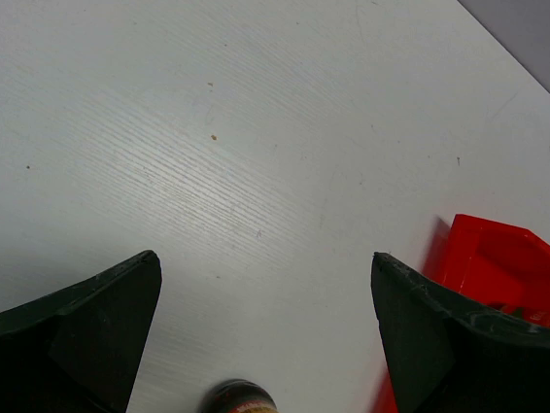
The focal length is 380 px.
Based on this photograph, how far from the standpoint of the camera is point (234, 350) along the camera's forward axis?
12.78 inches

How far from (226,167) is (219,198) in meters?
0.028

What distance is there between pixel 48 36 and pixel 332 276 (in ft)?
1.000

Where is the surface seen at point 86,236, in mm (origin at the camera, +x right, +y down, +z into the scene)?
(-140, 23, 284)

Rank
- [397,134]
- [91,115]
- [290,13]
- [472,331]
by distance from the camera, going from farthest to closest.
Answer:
1. [397,134]
2. [290,13]
3. [91,115]
4. [472,331]

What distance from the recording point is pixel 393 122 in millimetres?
402

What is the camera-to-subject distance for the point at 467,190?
1.452 ft

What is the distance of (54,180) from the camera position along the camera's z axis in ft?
0.908

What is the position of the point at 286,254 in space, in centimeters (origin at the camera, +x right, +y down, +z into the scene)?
(1.0, 4.3, 34.7)

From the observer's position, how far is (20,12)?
27.3cm

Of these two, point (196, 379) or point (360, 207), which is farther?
point (360, 207)

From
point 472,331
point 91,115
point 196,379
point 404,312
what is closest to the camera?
point 472,331

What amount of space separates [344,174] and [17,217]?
27.5 centimetres

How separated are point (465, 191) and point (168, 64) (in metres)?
0.349

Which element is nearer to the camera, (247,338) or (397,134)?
(247,338)

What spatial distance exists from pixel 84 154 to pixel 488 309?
283 mm

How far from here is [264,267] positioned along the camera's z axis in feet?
1.112

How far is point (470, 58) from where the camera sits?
0.452 metres

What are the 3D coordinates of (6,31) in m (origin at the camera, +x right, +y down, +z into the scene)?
(-0.188, -0.122, 0.269)

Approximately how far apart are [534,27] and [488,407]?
0.520 metres

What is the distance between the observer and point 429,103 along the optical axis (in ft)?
1.387

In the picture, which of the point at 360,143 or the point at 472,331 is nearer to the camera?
the point at 472,331

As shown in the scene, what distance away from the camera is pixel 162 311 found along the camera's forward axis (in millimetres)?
302
